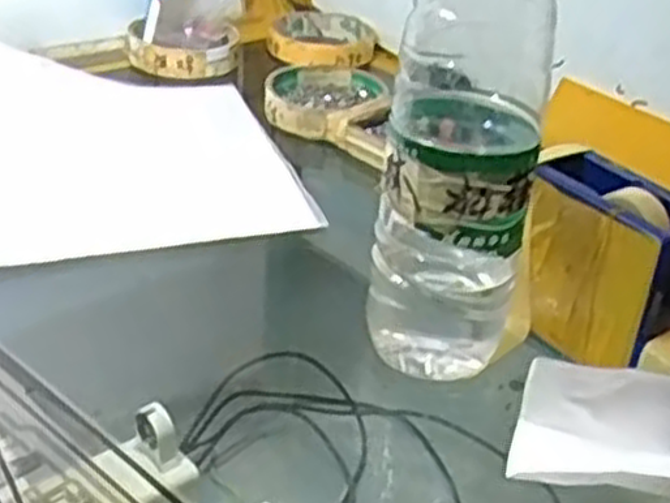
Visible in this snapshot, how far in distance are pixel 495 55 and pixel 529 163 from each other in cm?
5.3

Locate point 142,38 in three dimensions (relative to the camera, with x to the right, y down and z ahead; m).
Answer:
(-0.144, -0.161, 0.736)

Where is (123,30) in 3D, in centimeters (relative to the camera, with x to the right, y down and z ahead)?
(-16.3, -17.2, 76.0)

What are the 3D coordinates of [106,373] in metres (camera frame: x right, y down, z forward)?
(-0.156, 0.083, 0.677)

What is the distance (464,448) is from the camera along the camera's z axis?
62.5 cm

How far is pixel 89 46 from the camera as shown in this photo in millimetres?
757

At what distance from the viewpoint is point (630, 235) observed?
1.326 ft

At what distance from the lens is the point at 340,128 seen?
0.638 meters

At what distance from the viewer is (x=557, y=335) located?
45.0 cm

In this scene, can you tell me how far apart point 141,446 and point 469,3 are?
32.5cm

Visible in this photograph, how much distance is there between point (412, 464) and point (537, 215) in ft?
0.817

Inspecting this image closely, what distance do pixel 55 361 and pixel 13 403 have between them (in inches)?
10.37

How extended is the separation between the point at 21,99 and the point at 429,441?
340 mm

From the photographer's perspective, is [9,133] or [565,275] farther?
[9,133]

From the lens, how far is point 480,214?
382mm

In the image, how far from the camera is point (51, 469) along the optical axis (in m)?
0.371

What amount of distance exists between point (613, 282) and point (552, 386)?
60 mm

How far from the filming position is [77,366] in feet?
2.198

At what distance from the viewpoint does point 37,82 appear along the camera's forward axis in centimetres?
63.3
